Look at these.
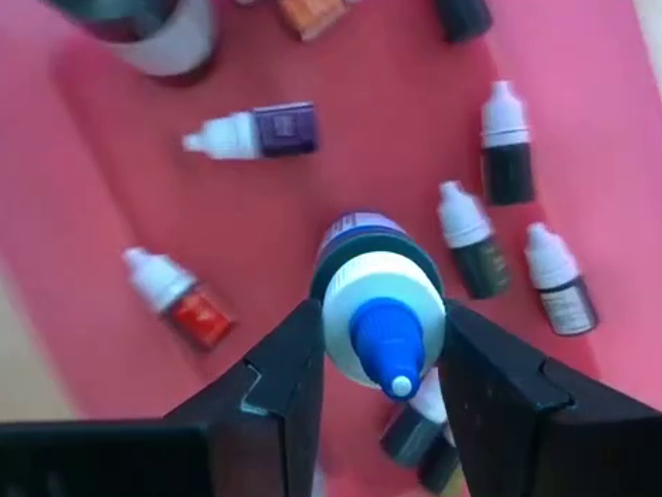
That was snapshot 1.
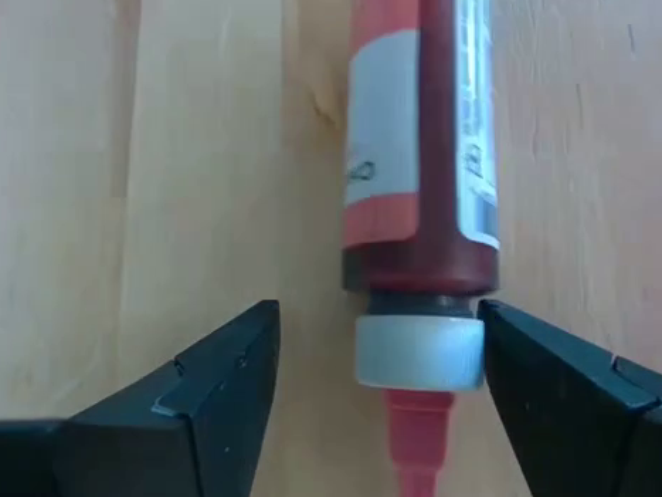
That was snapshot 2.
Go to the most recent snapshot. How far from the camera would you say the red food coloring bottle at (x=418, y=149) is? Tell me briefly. I'd estimate 3.7 inches.
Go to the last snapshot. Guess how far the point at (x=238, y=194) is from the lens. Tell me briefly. Maybe 5.0 inches.
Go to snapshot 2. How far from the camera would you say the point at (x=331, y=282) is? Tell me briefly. It's 4.8 inches away.
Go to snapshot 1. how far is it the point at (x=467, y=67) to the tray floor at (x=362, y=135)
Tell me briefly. Roughly 2.0 inches.
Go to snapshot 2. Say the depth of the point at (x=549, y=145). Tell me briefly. Somewhere near 5.0 inches.
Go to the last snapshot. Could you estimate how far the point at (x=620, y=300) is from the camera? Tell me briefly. Maybe 4.6 inches.
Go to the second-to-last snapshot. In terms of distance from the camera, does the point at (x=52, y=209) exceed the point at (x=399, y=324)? Yes
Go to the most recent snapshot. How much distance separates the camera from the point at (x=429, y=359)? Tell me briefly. Estimated at 3.4 inches.
